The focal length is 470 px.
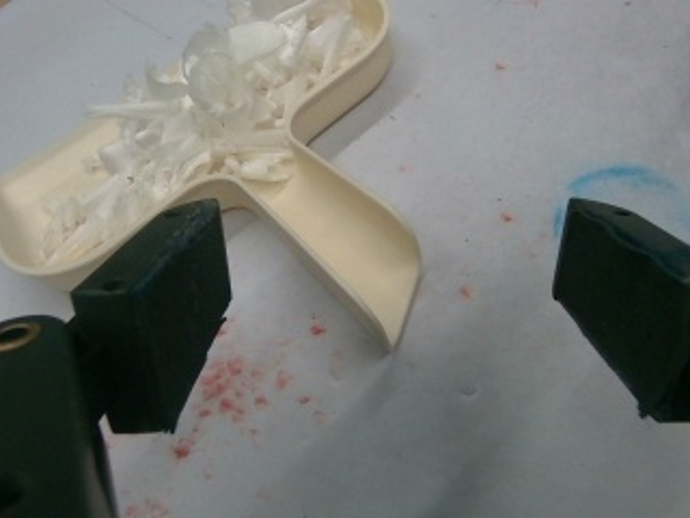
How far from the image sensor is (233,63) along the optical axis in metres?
0.17

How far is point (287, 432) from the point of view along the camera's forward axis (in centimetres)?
12.9

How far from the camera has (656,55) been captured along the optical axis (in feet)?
0.54

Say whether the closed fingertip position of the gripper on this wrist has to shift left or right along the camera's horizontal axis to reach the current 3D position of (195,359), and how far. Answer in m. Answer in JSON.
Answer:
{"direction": "left", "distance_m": 0.039}

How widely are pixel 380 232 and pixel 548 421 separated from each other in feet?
0.24

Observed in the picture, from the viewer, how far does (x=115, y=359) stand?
0.08 metres

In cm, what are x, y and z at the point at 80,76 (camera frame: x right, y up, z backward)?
(-13.8, 9.6, -25.1)

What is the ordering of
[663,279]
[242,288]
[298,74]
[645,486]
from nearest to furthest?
1. [663,279]
2. [645,486]
3. [242,288]
4. [298,74]

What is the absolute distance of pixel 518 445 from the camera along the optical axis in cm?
11.4

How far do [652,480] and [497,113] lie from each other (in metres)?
0.12

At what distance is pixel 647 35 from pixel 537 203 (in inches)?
3.51

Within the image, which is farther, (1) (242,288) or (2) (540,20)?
(2) (540,20)

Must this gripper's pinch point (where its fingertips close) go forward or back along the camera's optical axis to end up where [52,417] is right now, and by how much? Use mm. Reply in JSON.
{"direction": "back", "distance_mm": 49}

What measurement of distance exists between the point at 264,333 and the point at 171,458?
0.140 ft

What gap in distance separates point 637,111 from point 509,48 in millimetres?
57

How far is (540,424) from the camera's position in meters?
0.12

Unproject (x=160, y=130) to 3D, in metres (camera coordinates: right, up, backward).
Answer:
(-0.068, 0.048, -0.178)

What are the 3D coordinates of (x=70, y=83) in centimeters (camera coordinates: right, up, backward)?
(-14.3, 9.2, -25.0)

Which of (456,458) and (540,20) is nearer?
(456,458)

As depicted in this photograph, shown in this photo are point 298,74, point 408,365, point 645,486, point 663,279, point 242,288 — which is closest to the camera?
point 663,279

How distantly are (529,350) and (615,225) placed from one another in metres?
0.05

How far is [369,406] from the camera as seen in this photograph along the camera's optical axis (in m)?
0.13

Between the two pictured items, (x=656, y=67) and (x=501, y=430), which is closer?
(x=501, y=430)

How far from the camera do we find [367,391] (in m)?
0.13

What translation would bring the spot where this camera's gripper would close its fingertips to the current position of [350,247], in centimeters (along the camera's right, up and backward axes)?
(-0.8, -0.1, -4.8)

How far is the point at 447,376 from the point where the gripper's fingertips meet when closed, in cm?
4.5

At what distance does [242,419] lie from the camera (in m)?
0.14
